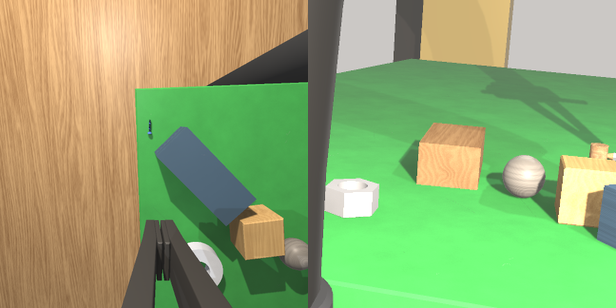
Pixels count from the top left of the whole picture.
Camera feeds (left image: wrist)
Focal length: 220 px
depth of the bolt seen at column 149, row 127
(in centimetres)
Roughly 29.1 cm.
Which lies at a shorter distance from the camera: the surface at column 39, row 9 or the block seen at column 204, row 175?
The block seen at column 204, row 175 sits closer.
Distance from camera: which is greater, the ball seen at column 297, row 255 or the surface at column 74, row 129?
The farther one is the surface at column 74, row 129.
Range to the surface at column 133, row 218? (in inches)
Looks like 40.9 in.
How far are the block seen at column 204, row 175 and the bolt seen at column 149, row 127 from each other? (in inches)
3.7 in or so.
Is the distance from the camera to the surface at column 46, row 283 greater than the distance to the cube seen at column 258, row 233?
Yes
